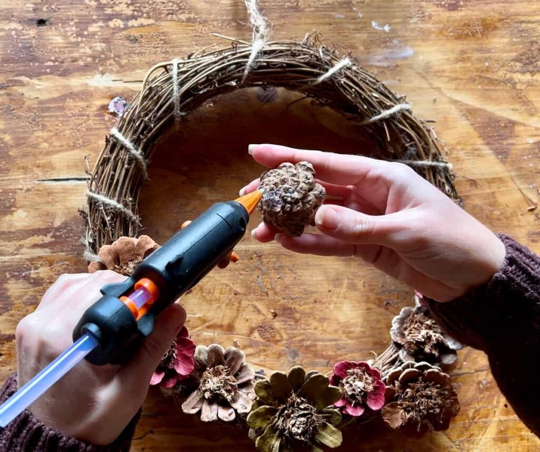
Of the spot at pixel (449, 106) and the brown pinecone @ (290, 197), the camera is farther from the spot at pixel (449, 106).
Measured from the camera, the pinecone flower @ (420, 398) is 56.1 centimeters away.
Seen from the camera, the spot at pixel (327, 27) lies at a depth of 64.3 centimeters.
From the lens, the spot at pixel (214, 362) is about 56.2 centimeters away.
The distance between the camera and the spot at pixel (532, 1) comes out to 65.7 centimeters.
